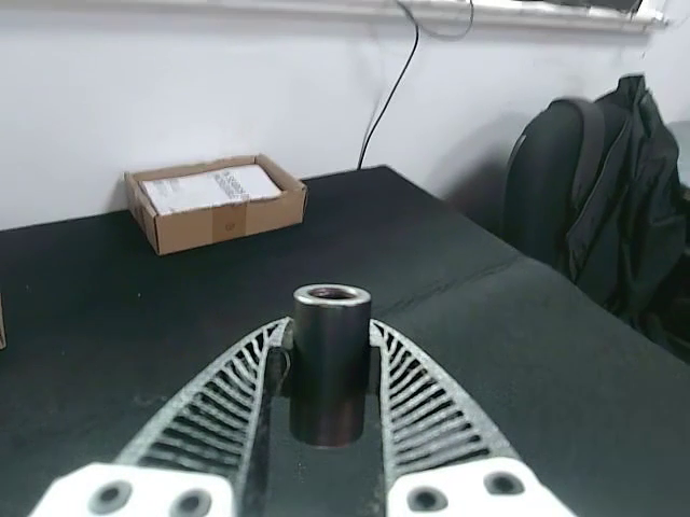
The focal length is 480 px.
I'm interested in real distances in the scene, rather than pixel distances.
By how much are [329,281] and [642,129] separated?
2.193 ft

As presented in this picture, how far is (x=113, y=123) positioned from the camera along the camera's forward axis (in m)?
0.538

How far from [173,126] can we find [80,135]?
0.323 ft

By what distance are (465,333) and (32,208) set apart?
486mm

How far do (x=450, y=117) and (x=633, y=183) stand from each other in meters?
0.347

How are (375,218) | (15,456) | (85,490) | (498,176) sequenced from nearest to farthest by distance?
(85,490), (15,456), (375,218), (498,176)

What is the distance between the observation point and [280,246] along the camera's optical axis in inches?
22.71

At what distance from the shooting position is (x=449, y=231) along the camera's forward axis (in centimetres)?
65.2

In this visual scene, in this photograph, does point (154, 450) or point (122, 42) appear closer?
point (154, 450)

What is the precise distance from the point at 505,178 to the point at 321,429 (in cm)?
73.0

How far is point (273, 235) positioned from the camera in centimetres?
59.2

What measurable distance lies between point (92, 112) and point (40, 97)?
0.049 meters

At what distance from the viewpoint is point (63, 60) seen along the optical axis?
48.1cm

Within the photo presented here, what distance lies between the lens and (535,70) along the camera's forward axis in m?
0.901

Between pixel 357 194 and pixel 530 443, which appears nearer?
pixel 530 443

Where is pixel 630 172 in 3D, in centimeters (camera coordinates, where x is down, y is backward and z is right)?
(-15.0, -85.2, 47.7)

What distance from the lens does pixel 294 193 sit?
0.591m

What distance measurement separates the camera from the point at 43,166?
1.705 ft

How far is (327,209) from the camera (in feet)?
2.159

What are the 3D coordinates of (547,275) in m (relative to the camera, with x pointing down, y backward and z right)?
(0.020, -0.598, 0.234)

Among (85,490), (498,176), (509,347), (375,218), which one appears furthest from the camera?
(498,176)

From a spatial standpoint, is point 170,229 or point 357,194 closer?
point 170,229

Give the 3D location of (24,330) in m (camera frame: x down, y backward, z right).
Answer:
(0.062, -0.424, -0.290)
